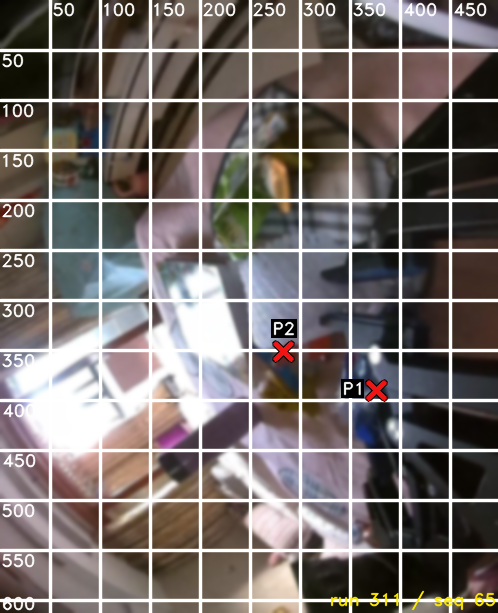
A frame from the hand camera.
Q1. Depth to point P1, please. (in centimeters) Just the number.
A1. 12.7

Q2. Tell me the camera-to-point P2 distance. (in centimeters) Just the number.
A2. 17.9

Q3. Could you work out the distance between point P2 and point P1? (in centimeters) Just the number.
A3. 7.5

